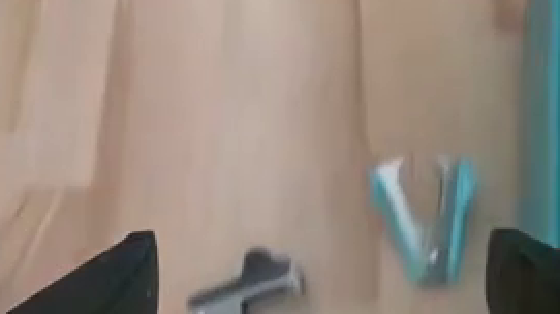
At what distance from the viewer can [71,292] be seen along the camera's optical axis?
0.078 metres

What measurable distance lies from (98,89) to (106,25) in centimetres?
4.2

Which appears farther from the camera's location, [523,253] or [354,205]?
[354,205]

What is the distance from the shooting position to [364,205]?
1.046 feet

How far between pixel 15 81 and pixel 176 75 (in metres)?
0.092

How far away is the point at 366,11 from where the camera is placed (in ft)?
1.195

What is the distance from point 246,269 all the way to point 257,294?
0.037 ft

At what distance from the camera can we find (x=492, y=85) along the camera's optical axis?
338 millimetres

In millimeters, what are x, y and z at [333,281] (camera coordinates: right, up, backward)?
(24, -57, -305)

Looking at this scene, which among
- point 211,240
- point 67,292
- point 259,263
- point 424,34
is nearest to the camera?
point 67,292

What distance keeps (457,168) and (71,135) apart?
19.7 cm

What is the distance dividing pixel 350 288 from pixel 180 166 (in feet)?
0.340

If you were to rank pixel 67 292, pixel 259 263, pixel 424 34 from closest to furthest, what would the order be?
pixel 67 292 → pixel 259 263 → pixel 424 34

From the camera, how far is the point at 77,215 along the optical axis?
33.1cm

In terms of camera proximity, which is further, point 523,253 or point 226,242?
point 226,242

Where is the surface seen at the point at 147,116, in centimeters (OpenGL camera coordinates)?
(-7.0, 2.1, -35.0)

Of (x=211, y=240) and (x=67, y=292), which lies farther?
(x=211, y=240)

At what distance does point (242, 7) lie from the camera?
1.226ft

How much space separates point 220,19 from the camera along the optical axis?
372mm

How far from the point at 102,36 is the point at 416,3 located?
0.577ft

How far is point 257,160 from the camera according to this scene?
0.334 m

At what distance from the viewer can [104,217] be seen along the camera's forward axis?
0.329 metres

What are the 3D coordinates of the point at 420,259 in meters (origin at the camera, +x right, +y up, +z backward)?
(0.061, -0.045, -0.295)
